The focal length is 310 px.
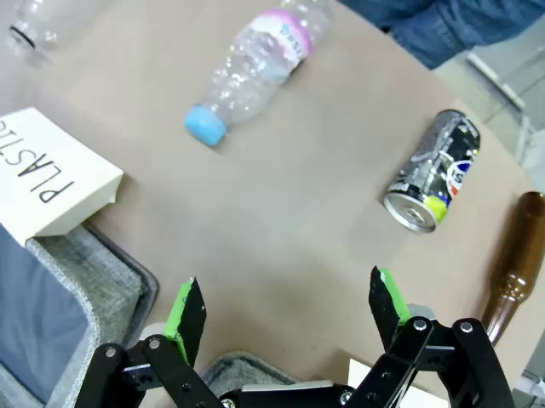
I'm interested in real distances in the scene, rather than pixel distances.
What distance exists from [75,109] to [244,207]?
19.0 centimetres

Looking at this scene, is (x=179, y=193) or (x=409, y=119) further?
(x=409, y=119)

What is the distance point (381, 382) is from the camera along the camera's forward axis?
7.1 centimetres

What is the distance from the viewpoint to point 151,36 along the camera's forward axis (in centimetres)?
25.9

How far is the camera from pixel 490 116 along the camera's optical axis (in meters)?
1.188

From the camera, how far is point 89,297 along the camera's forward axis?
145 mm

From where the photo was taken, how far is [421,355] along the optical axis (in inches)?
3.29

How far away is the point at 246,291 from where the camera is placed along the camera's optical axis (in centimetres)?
24.8

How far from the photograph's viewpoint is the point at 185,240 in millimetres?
246

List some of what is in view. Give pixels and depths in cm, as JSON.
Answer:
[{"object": "blue cap", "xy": [206, 125], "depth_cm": 22.2}, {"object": "dark black-blue can", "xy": [431, 175], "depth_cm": 23.0}]

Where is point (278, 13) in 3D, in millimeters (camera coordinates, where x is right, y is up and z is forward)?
(4, 171, 233)

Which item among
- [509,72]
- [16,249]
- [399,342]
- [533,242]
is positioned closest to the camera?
[399,342]

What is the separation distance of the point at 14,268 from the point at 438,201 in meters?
0.379

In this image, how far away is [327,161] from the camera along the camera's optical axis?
26.7 cm

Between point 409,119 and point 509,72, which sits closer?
point 409,119

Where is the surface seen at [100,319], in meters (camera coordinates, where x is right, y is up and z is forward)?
(-0.092, -0.058, 0.141)

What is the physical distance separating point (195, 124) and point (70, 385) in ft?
0.657

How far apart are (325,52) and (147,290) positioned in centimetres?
27.3
